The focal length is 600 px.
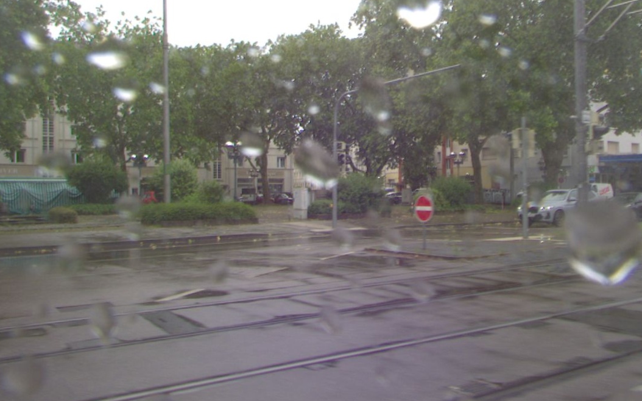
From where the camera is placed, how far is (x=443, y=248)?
47.5 ft

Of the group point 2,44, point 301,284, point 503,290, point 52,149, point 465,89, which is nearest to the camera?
point 503,290

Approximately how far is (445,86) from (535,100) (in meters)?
5.95

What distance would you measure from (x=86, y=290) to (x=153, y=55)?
51089 mm

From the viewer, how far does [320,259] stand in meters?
13.3

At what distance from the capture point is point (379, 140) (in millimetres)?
54109

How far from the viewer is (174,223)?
26.0 m

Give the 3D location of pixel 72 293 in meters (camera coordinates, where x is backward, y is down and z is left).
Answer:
(-8.85, 1.30, 3.60)

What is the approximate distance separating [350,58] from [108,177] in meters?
29.3

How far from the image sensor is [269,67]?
193ft

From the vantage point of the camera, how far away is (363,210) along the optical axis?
32161mm

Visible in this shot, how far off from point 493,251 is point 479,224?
16.4 metres

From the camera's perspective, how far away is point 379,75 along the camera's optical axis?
175ft

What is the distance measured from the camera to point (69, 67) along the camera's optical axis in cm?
4940

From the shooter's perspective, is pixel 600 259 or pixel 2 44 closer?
pixel 600 259

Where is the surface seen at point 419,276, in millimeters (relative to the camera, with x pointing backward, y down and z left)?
(-10355, 1259, -1720)

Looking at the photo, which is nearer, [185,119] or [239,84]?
[185,119]

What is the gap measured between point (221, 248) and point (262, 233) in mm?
4924

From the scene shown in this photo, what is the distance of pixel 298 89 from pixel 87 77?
71.4 feet

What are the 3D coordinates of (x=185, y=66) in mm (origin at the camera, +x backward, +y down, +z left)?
(-51703, -11145, 11702)

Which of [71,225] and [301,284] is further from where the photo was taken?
[71,225]

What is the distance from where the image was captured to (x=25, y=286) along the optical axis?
9.74 meters

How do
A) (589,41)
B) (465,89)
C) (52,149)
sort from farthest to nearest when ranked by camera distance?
1. (52,149)
2. (465,89)
3. (589,41)
